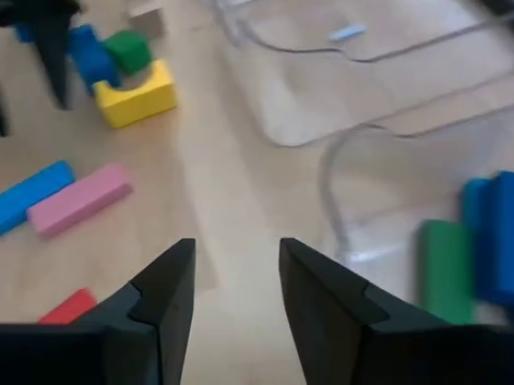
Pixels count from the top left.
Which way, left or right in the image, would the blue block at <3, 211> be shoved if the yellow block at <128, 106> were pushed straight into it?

left

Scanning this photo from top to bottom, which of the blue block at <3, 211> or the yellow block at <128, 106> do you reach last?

the blue block

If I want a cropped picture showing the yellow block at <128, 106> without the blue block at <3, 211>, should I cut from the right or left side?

left

